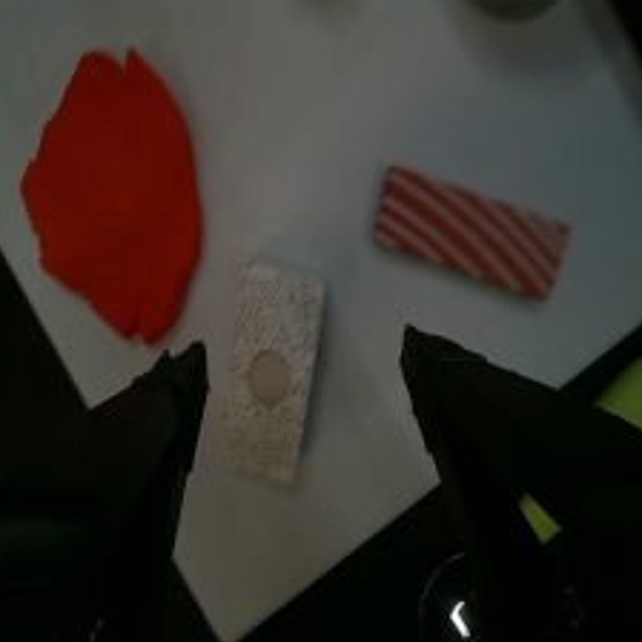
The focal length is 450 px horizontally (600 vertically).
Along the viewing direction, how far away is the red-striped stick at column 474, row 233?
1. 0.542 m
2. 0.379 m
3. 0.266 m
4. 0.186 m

4.

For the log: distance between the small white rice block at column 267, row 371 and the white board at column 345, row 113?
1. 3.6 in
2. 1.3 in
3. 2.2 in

1.

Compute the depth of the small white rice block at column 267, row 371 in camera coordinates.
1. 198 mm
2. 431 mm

1.

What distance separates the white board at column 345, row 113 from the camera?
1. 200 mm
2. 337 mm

1.

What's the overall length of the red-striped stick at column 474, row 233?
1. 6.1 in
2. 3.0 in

2.

